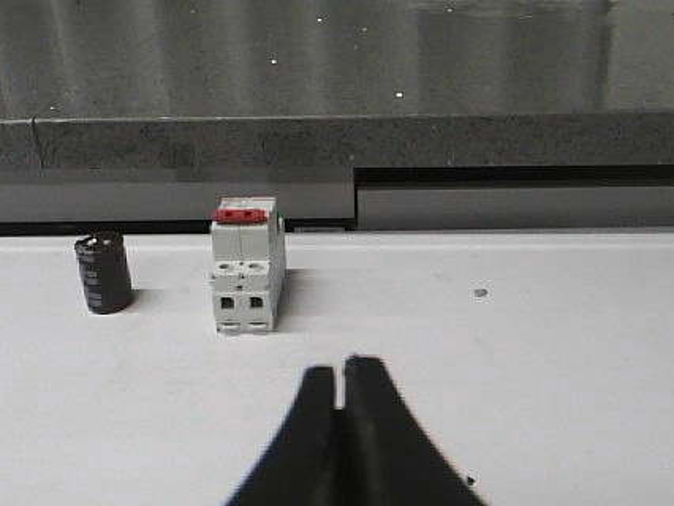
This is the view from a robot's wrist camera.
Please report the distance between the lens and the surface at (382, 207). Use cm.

58.3

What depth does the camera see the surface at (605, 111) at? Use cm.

52.5

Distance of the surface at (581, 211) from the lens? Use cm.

57.9

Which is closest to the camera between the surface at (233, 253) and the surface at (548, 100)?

surface at (233, 253)

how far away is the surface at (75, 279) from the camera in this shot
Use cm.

54.9

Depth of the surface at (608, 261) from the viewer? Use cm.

53.8

